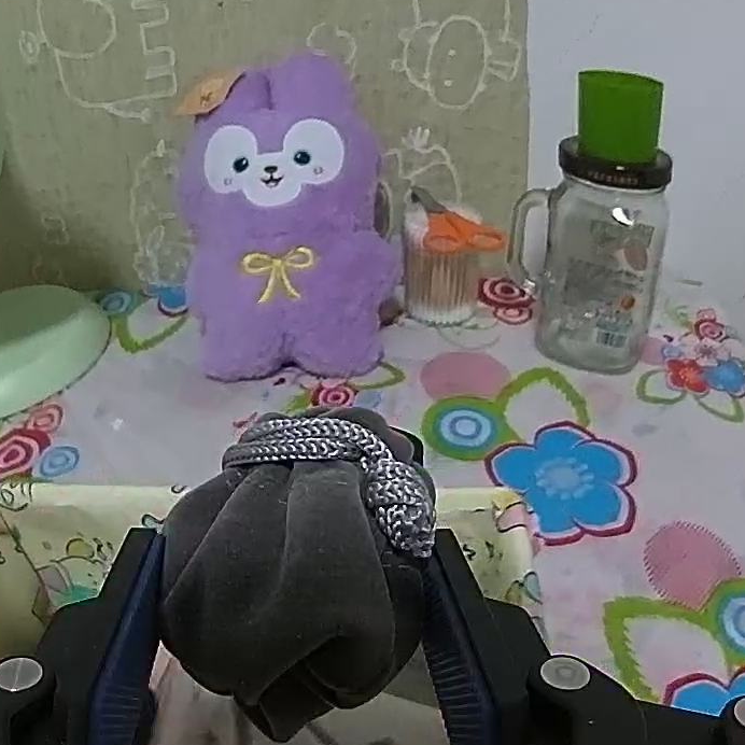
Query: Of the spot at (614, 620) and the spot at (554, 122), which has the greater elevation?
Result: the spot at (554, 122)
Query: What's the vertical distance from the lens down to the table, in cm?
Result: around 24.8 centimeters
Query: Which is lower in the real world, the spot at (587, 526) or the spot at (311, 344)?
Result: the spot at (587, 526)
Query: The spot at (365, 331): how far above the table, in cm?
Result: around 2.9 centimeters
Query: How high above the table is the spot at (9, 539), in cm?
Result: around 7.9 centimeters
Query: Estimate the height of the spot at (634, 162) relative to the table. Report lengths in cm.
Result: around 14.0 centimeters
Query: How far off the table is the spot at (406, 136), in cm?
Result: around 11.6 centimeters
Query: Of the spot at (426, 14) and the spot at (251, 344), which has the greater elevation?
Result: the spot at (426, 14)
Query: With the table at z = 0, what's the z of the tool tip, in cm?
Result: around 14.4 centimeters
